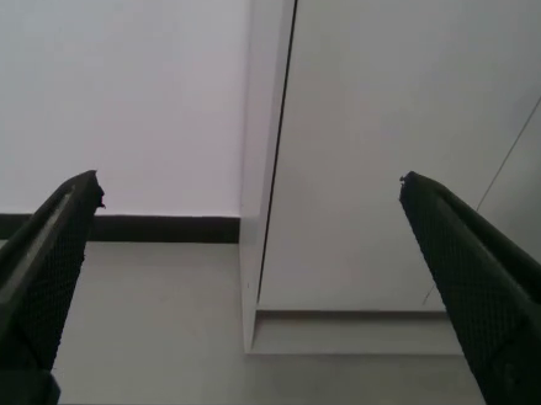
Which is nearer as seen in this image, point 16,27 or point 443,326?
point 16,27

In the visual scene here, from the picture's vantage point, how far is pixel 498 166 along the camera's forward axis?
1.244 ft

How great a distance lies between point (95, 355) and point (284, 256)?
302mm

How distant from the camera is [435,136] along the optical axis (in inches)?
13.90

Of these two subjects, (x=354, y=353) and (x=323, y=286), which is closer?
(x=323, y=286)

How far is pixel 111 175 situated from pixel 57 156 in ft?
0.263

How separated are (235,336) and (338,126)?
355 millimetres

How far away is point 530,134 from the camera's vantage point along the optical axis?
1.186 ft

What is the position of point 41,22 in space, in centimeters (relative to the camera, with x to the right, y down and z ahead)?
(-27.4, -21.6, 44.4)

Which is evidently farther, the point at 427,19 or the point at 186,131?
the point at 186,131

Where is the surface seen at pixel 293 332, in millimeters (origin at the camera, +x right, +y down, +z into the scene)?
(30, 182, 568)

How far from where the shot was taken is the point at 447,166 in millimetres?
374

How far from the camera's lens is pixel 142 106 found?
1.697ft

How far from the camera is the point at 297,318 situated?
58.1 centimetres

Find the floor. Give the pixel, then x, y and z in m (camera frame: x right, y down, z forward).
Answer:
(148, 307), at (-0.181, 0.154, 0.572)

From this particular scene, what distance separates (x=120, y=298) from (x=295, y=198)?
348mm

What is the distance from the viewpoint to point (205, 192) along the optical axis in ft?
2.002

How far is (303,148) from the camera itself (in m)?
0.343
